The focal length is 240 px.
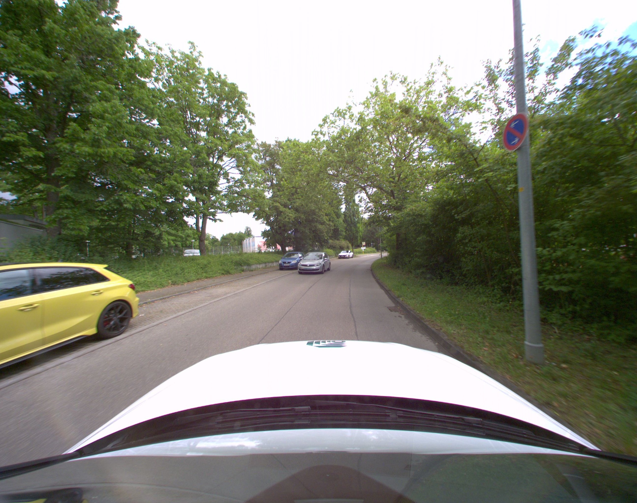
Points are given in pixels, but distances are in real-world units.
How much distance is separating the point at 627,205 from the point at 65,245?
14977mm

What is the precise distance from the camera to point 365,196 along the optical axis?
14.3 metres

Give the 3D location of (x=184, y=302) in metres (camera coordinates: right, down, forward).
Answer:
(-4.27, 1.59, 7.37)

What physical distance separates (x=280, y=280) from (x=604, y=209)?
38.0 ft

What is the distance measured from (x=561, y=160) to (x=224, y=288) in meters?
10.6

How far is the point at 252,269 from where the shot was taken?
1836 centimetres

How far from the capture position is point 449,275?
9952 mm

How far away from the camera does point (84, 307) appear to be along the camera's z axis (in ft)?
12.5

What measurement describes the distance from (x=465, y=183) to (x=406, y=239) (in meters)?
9.34

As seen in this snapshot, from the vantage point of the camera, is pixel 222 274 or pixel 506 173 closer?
pixel 506 173

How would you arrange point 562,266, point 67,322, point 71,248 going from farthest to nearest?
point 71,248
point 562,266
point 67,322

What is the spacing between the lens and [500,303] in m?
5.73

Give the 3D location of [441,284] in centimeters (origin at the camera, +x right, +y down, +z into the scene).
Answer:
(454, 129, 909)

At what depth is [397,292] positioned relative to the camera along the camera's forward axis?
7.40 meters

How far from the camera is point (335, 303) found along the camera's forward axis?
6.99 meters

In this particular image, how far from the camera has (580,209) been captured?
3.47 m

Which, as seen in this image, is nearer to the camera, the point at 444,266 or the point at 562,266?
the point at 562,266

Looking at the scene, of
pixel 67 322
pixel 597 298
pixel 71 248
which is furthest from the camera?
pixel 71 248

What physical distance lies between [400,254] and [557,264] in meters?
12.5

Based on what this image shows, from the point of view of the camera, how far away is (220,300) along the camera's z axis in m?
7.65

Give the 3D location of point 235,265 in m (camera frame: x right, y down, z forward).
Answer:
(-6.48, 1.09, 17.56)

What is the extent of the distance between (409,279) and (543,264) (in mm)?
5546
